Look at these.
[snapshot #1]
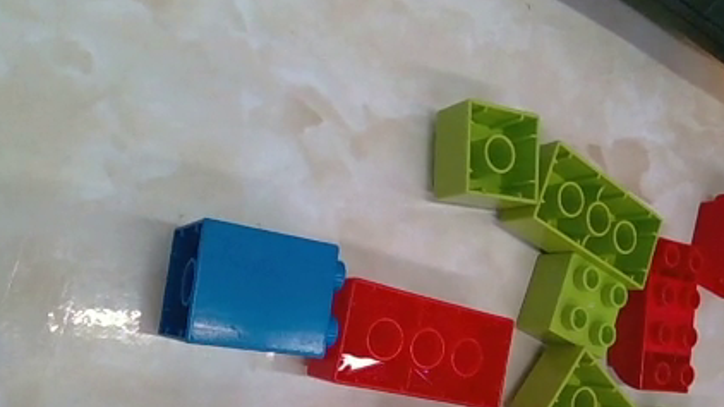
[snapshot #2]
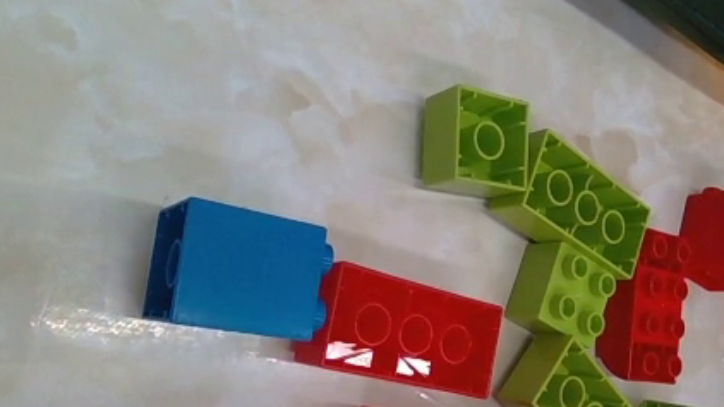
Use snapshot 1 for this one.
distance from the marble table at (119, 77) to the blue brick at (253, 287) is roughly 73 mm
